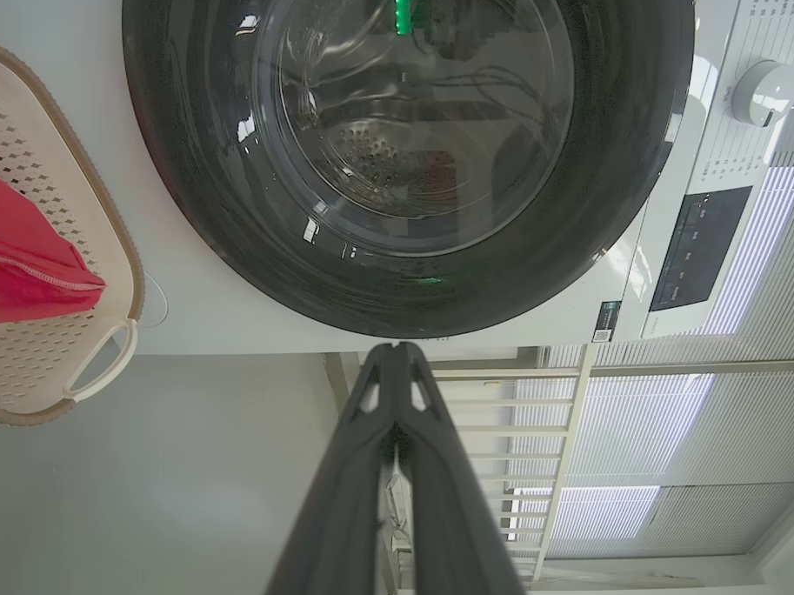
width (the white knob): 5.2 centimetres
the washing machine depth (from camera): 47.2 centimetres
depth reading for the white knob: 39.3 centimetres
